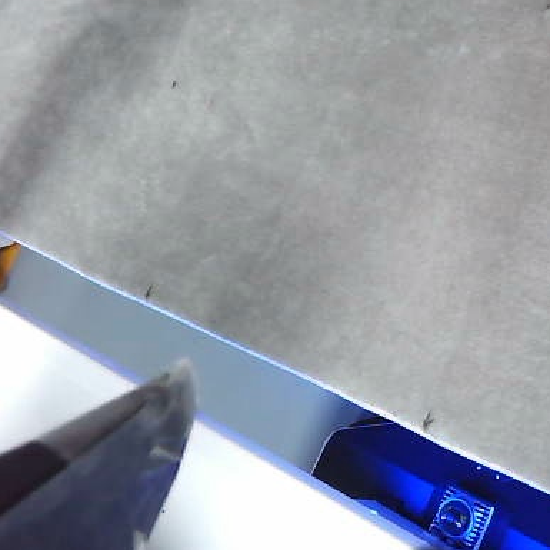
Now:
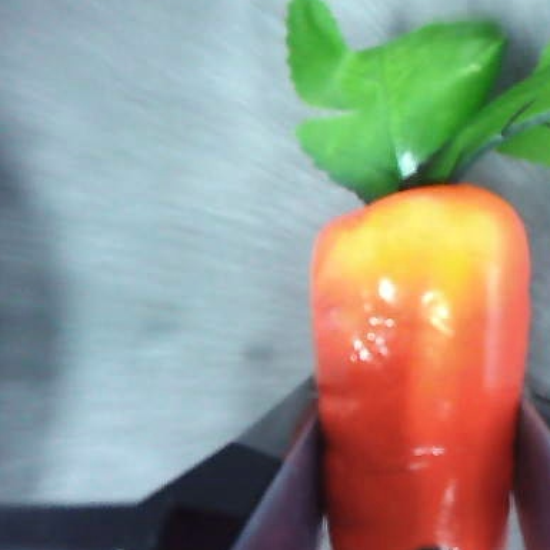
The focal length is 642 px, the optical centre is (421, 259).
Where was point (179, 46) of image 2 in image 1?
out of view
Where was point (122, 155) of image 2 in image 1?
out of view
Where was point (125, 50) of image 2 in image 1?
out of view
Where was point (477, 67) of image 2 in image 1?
out of view
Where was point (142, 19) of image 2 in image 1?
out of view
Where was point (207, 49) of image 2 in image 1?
out of view
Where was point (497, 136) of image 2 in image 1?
out of view
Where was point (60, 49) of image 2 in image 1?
out of view
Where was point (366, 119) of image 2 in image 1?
out of view
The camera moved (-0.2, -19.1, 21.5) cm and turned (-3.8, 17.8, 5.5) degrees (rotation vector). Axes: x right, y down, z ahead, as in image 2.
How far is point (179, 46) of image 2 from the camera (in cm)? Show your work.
Match in image 1: out of view, so can't triangulate
Estimated depth: about 17.0 cm
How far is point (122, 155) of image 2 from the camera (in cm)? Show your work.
Match in image 1: out of view, so can't triangulate
Estimated depth: about 16.8 cm
